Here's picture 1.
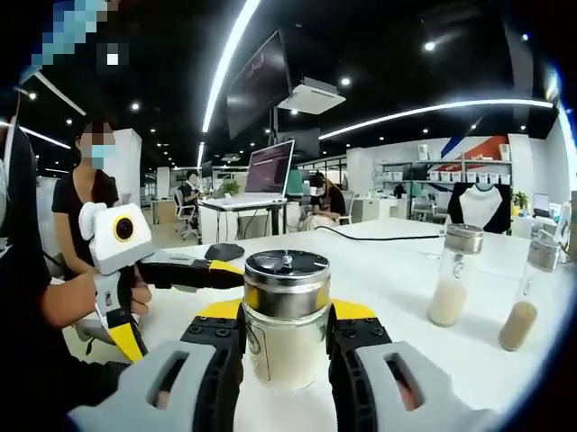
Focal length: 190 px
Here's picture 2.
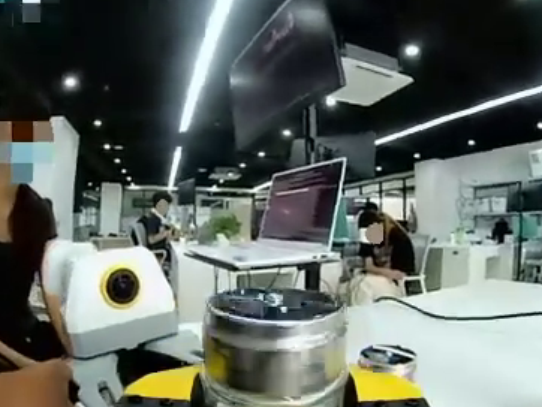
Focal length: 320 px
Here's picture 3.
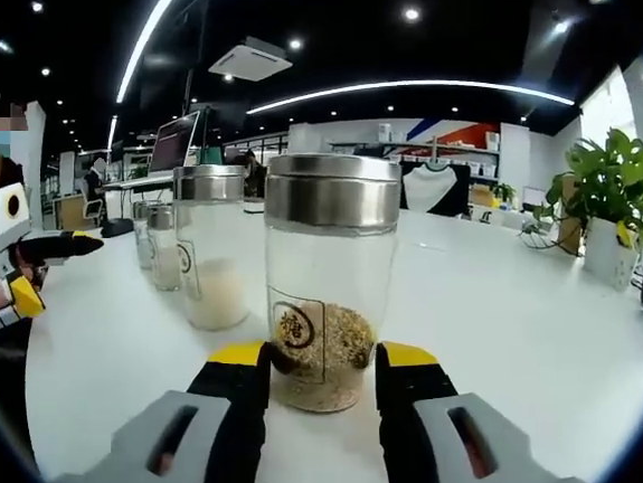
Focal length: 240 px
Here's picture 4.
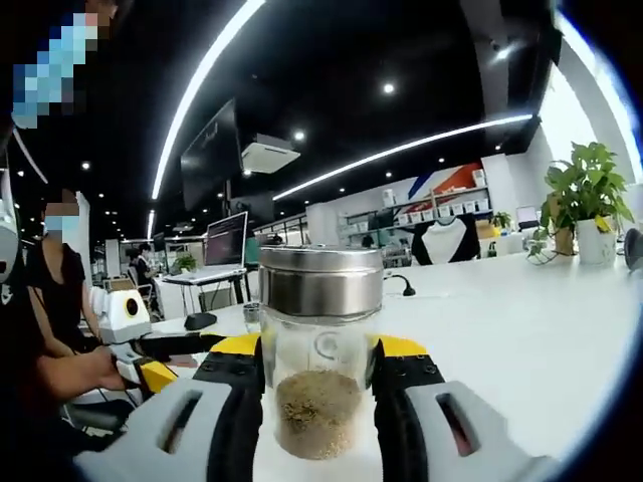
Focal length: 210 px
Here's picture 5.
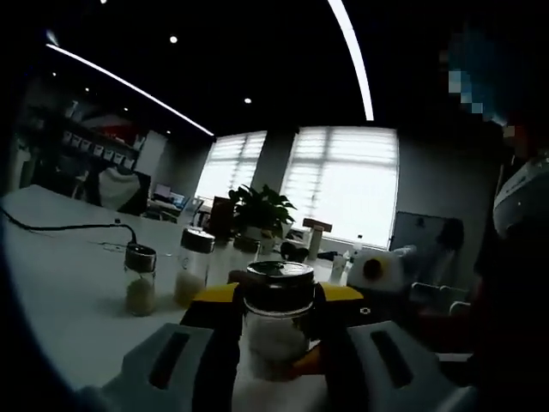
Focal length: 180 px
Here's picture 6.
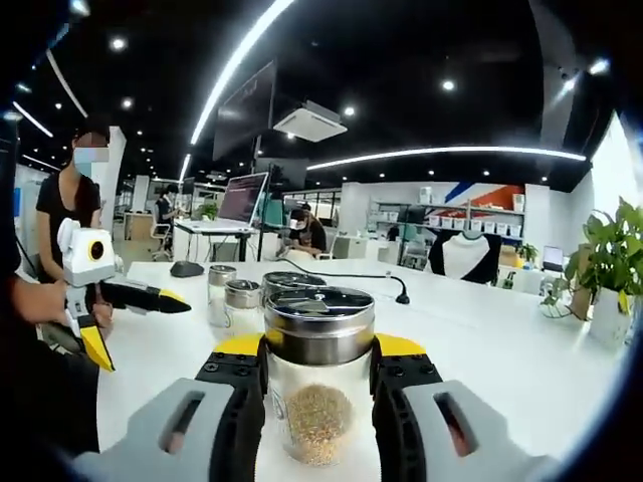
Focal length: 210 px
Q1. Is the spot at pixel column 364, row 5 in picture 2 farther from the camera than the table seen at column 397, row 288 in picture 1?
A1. yes

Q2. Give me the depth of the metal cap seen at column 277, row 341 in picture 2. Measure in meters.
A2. 0.08 metres

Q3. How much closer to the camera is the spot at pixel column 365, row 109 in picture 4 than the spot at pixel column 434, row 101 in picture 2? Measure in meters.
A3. 1.18 metres

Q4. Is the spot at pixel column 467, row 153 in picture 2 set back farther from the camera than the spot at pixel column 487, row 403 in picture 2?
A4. yes

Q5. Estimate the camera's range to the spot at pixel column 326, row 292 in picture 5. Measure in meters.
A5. 0.09 metres

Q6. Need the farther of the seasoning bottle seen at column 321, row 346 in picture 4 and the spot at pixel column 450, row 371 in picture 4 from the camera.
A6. the spot at pixel column 450, row 371 in picture 4

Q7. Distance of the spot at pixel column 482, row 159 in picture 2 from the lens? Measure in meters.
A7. 4.86 metres

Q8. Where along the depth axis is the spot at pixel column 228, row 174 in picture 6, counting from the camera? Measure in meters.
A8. 5.56 metres

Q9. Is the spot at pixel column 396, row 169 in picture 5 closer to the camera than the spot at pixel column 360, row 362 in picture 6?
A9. no

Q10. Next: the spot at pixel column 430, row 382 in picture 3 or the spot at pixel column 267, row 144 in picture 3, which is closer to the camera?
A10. the spot at pixel column 430, row 382 in picture 3

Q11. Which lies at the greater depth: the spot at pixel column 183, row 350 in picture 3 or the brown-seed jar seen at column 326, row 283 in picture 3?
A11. the spot at pixel column 183, row 350 in picture 3

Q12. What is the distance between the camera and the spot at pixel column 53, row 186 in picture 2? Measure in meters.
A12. 3.89 metres

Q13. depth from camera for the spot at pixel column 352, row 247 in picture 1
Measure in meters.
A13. 0.51 metres

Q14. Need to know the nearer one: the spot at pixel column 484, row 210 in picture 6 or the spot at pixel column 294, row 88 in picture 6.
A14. the spot at pixel column 294, row 88 in picture 6

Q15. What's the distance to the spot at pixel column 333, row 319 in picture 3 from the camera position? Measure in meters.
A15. 0.09 metres

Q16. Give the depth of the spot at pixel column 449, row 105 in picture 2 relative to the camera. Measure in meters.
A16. 4.07 metres

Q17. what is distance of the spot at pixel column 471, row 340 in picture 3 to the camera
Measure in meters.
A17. 0.16 metres

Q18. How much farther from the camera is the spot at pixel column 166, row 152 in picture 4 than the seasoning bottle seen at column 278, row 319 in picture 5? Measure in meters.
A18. 2.17 metres

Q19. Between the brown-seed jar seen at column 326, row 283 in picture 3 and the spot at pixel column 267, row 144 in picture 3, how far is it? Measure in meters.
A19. 6.23 metres

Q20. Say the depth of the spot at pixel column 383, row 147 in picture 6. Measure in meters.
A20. 4.29 metres

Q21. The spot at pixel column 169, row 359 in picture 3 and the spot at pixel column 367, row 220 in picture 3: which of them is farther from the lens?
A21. the spot at pixel column 169, row 359 in picture 3

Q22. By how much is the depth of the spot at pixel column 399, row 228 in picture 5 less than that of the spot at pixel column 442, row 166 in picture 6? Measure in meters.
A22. 2.80 metres

